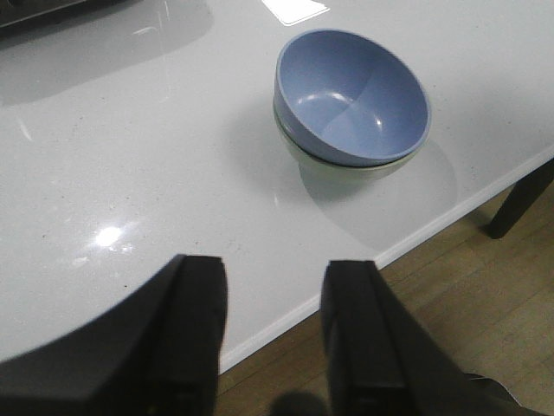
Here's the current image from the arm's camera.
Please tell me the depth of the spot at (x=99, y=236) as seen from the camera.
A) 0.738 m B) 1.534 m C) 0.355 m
C
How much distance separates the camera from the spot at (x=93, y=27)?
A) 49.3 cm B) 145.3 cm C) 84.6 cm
A
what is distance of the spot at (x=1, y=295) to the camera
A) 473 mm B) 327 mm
B
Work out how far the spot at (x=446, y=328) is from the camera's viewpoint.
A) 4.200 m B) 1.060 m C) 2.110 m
B
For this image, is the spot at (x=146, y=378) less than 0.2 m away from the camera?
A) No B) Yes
B
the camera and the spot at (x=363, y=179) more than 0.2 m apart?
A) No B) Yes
B
